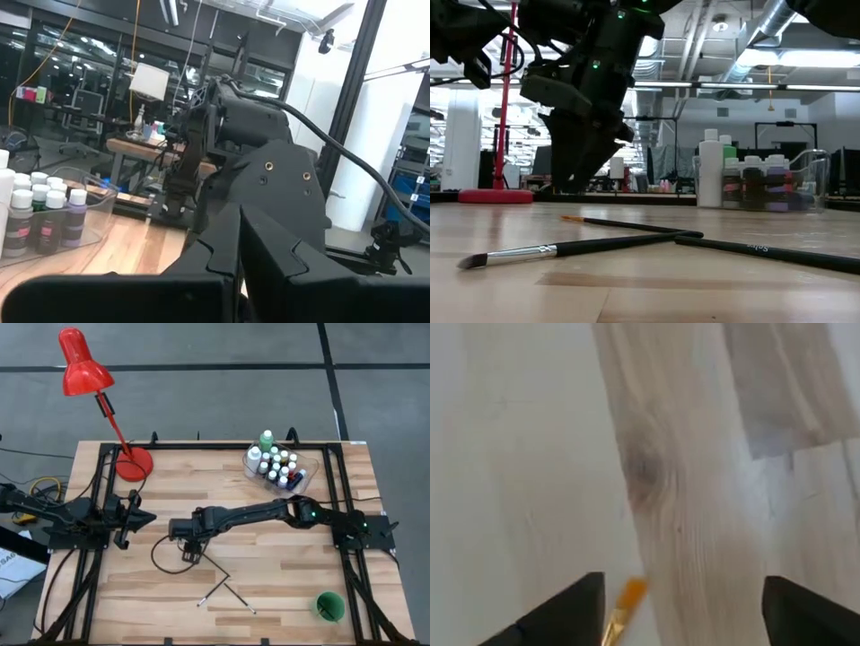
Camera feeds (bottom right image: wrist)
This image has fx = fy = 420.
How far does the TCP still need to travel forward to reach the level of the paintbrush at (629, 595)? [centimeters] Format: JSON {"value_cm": 2.9}
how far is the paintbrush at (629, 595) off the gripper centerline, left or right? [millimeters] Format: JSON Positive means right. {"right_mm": -17}
